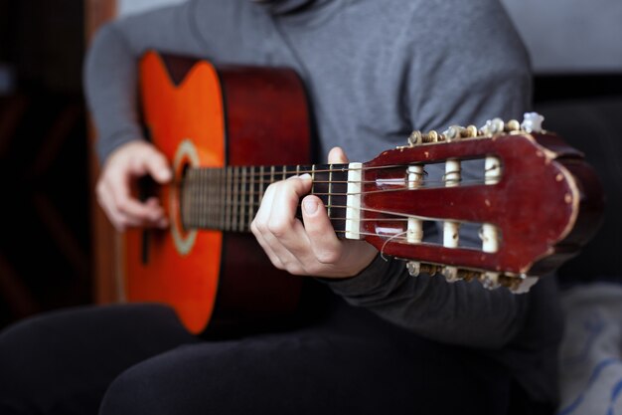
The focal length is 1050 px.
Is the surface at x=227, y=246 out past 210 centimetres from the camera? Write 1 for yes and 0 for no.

0

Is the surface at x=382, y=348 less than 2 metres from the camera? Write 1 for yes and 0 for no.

1

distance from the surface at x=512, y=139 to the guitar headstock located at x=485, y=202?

I'd say 4.0 centimetres.

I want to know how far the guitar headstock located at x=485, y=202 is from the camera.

That's 60.4 centimetres.

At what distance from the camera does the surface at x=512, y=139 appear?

59.1 centimetres or so.

